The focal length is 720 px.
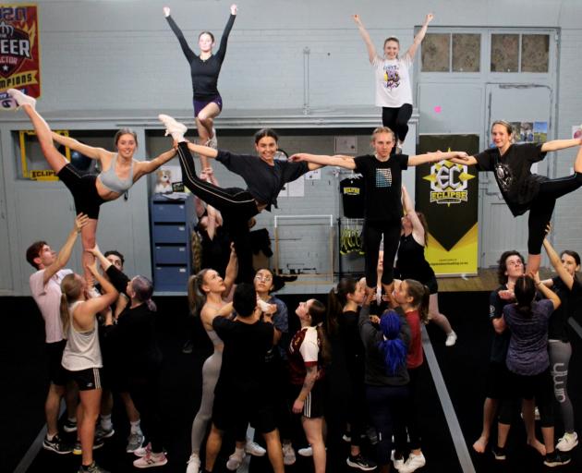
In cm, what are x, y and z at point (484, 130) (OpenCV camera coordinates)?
(303, -166, 1129)

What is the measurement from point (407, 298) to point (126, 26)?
7.36 metres

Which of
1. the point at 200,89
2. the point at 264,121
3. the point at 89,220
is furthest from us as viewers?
the point at 264,121

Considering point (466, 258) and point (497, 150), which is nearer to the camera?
point (497, 150)

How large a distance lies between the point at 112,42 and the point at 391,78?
17.1 ft

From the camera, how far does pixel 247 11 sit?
10.8 m

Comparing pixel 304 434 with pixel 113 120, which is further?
pixel 113 120

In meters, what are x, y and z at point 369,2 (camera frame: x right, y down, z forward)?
(1.17, -3.50, 10.78)

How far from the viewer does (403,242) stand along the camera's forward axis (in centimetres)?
750

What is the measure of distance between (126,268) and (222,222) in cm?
351

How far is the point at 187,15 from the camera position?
35.5ft

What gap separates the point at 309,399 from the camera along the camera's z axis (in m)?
5.26

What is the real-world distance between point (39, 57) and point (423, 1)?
5.88 metres

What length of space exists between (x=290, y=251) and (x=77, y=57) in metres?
4.42

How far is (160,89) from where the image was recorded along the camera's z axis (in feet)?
36.2

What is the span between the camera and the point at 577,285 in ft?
19.2

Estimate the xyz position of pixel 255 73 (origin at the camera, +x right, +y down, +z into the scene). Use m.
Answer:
(-0.54, -2.48, 10.96)

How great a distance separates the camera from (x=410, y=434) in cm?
575

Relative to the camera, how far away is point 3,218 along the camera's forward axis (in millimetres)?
10820

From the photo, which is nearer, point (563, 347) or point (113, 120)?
point (563, 347)

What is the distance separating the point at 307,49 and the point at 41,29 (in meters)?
4.04

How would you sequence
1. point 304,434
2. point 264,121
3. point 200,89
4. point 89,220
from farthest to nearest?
point 264,121 → point 200,89 → point 304,434 → point 89,220

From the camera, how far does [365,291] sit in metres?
5.48
